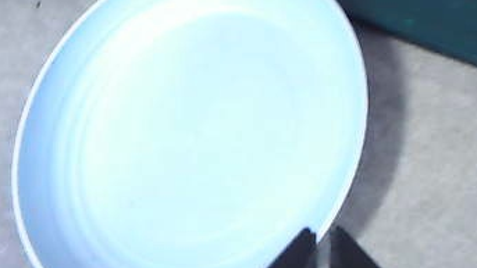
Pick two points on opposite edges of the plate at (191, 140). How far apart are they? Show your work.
Physical size ≈ 19.5 cm
Opposite edges: (29, 259), (344, 15)
Size in pixels = √((344 − 29)² + (259 − 15)²) = 398 px
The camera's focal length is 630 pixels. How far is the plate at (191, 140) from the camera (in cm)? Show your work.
Depth = focal length × physical size ÷ size in pixels = 630 × 19.5 ÷ 398 = 30.9 cm
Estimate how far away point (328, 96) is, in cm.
31.6
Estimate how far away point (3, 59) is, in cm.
40.5
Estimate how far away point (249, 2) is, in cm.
35.0
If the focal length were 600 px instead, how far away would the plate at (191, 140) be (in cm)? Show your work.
Depth = focal length × physical size ÷ size in pixels = 600 × 19.5 ÷ 398 = 29.4 cm
